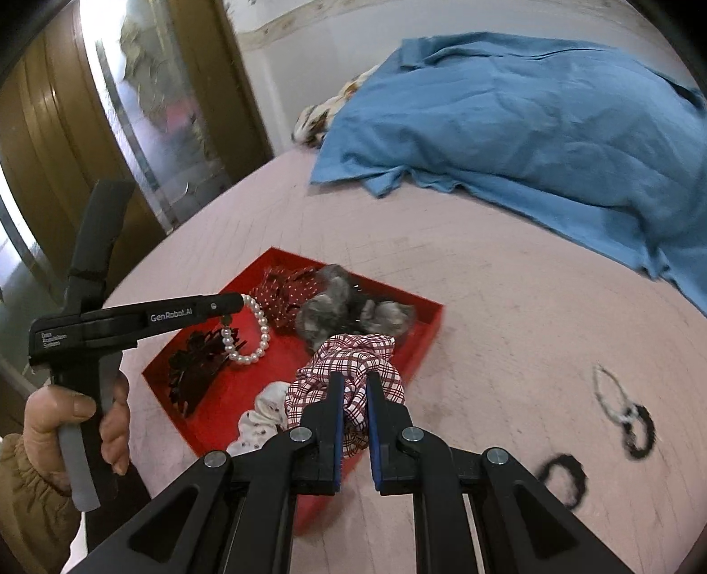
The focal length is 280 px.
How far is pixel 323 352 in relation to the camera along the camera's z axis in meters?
0.137

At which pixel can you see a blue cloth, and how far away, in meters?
[534,123], 0.313 meters

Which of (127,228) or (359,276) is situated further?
(127,228)

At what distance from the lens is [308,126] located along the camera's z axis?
2.144 feet

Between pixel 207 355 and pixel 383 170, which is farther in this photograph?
pixel 383 170

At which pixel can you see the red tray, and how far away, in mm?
[427,333], 224 mm

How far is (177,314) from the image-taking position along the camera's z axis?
0.439 feet

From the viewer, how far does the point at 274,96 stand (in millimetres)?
968

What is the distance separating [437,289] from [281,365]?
0.617 ft

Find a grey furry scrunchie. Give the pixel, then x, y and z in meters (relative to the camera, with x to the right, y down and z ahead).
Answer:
(337, 302), at (-0.014, 0.014, 0.244)

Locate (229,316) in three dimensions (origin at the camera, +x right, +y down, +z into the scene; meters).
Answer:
(-0.111, 0.025, 0.230)

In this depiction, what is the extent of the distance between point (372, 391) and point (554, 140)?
467 millimetres

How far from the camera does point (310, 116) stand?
70.2cm

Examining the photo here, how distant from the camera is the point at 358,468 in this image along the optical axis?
0.181 metres

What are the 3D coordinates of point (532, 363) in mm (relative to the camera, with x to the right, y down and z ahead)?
(172, 70, 217)

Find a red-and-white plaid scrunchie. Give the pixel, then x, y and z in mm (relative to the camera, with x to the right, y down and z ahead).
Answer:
[350,361], at (-1, 35, 126)

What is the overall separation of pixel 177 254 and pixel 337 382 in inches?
21.05

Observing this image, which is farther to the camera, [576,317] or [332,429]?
[576,317]

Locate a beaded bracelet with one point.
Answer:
(611, 393)

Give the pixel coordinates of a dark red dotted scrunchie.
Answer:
(282, 289)

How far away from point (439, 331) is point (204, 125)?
3.615 ft

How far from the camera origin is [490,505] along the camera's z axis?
44mm

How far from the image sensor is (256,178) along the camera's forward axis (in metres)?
0.686
